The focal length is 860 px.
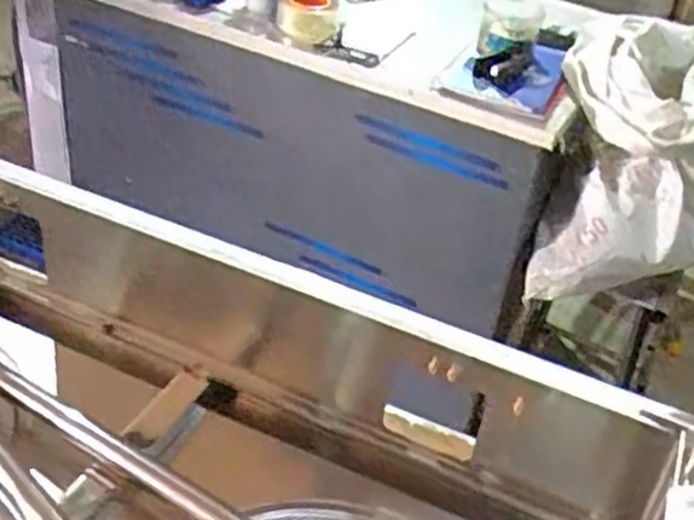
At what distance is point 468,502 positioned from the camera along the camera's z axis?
89.0 centimetres

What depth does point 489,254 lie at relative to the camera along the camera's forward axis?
1.771 metres

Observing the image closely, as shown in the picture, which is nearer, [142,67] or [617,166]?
[617,166]

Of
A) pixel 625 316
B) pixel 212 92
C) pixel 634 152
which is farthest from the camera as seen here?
pixel 625 316

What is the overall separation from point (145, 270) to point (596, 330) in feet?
5.644

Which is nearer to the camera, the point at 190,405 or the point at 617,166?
the point at 190,405

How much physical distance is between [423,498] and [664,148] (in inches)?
31.90

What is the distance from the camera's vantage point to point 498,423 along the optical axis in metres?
0.970

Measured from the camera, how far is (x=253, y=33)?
1.597 meters

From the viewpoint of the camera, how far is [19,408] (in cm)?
90.9

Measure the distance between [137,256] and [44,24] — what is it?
138.8 cm

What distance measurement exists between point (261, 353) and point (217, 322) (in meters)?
0.063

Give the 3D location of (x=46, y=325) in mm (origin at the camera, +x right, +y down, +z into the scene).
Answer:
(-371, 81, 1059)

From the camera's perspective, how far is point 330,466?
94.0 centimetres

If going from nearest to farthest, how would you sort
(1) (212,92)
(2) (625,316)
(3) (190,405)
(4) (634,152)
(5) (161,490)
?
1. (5) (161,490)
2. (3) (190,405)
3. (4) (634,152)
4. (1) (212,92)
5. (2) (625,316)

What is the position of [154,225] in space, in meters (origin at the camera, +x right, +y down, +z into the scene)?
(-0.200, -0.036, 0.886)

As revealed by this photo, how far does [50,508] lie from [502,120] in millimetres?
977

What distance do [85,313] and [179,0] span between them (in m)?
0.862

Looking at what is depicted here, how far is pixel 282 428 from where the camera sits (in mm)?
987

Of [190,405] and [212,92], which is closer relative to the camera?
[190,405]

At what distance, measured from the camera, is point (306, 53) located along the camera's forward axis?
1.564 meters

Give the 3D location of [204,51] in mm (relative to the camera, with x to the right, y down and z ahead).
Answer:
(-278, -408, 1670)

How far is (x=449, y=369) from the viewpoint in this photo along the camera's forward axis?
84.6 centimetres
